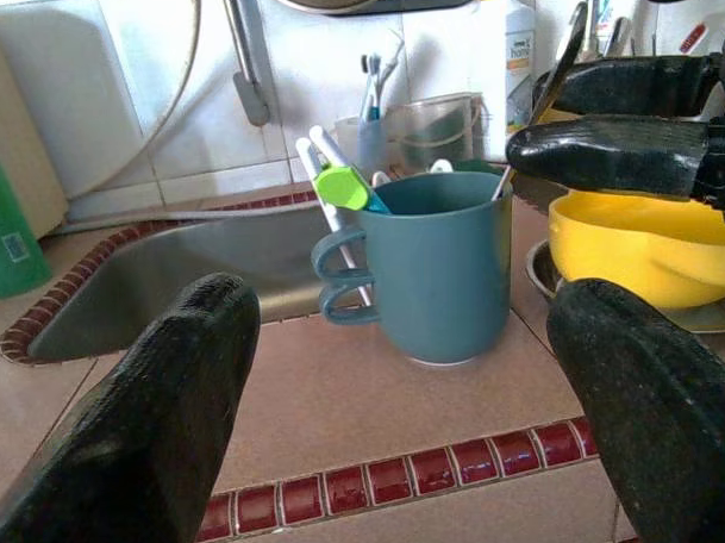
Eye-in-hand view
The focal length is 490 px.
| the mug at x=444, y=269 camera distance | 0.24 meters |
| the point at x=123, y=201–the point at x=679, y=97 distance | 0.69 meters |
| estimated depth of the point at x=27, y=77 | 0.61 meters |
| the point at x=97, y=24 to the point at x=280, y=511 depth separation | 0.39 meters |
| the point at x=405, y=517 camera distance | 0.22 meters |
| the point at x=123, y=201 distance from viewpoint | 0.69 meters |
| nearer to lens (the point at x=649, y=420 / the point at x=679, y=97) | The point at x=649, y=420 |
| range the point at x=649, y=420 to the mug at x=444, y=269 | 0.17 meters |
